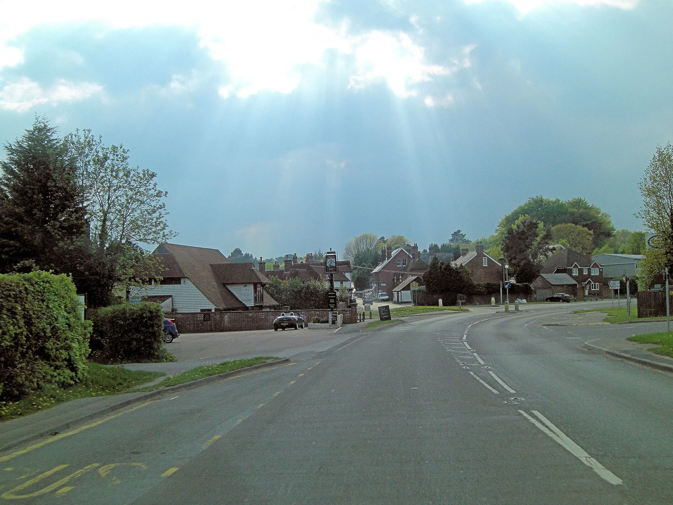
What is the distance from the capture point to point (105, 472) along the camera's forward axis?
6.97m

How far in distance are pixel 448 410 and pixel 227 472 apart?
15.5 feet

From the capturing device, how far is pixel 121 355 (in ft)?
70.6

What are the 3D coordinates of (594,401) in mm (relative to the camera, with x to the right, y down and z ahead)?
(4771, 2754, 10385)

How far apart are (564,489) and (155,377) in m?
13.0

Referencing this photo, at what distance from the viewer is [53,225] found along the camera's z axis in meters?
23.7

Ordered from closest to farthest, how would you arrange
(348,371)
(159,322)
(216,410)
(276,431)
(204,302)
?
1. (276,431)
2. (216,410)
3. (348,371)
4. (159,322)
5. (204,302)

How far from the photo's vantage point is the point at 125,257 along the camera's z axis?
27.5 metres

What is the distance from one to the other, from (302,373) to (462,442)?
9.59 metres

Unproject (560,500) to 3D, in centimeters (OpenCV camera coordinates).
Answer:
(213, 235, 535)

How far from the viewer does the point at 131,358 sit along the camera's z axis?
70.4ft

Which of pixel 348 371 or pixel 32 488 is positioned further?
pixel 348 371

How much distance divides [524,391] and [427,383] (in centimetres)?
248

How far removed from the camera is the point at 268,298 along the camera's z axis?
6436 cm

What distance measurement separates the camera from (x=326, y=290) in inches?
2647

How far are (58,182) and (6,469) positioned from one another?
19.0 m

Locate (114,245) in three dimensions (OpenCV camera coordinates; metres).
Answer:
(-10.66, -0.32, 27.39)

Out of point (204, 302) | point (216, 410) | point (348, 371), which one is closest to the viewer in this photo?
point (216, 410)

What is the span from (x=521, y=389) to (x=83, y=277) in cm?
1982

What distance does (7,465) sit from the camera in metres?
7.67

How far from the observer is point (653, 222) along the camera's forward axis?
45.4 m

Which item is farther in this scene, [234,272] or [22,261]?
[234,272]
